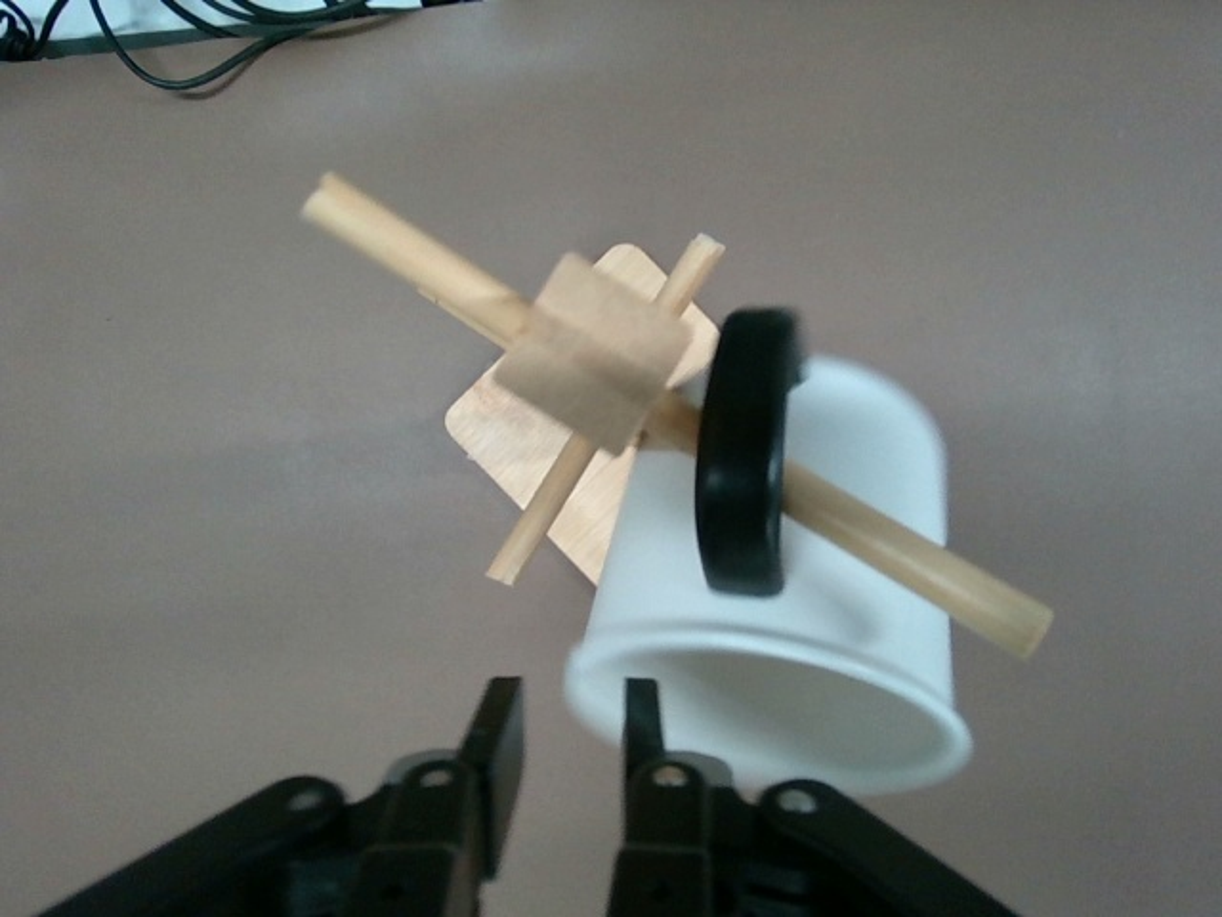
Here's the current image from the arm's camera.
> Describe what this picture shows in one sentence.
A black two-fingered gripper points at a small pile on a plain brownish-grey surface, made up of a white cup, wooden sticks, a flat brown square, a wooden board and a curved black object.
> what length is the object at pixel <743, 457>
57 mm
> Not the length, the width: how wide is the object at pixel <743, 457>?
15 mm
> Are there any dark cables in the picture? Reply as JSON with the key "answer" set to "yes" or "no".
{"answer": "yes"}
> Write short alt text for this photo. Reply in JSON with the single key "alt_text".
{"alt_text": "A robot gripper above a white cup on its side, with wooden sticks, a wooden board and a curved black object nearby"}
